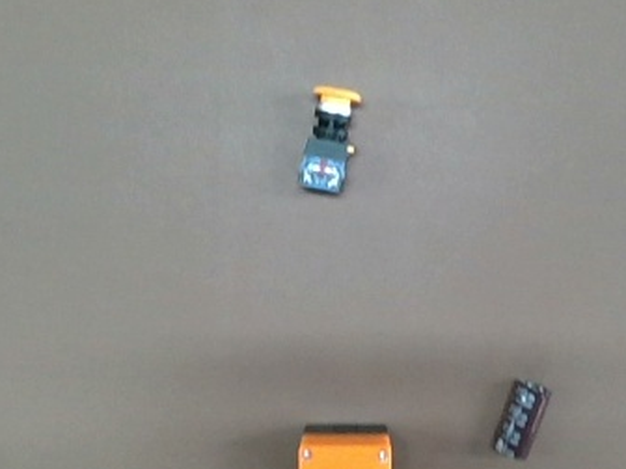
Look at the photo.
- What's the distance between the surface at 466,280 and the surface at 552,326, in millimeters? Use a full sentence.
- The Euclidean distance from the surface at 466,280 to the surface at 552,326 measures 84 millimeters.
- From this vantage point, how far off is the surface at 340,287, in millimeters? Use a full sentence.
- The estimated depth of the surface at 340,287 from the camera is 607 millimeters.
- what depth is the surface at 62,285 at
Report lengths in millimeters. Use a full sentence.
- The distance from the camera to the surface at 62,285 comes out to 620 millimeters.
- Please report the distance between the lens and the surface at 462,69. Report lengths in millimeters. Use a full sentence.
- From the lens, the surface at 462,69 is about 596 millimeters away.
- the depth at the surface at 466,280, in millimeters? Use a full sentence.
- The z-distance from the camera to the surface at 466,280 is 600 millimeters.
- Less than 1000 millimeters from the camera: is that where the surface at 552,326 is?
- yes
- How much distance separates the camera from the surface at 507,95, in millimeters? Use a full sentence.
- The distance between the lens and the surface at 507,95 is 594 millimeters.
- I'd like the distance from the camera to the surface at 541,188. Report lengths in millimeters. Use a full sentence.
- The image puts the surface at 541,188 at a depth of 595 millimeters.
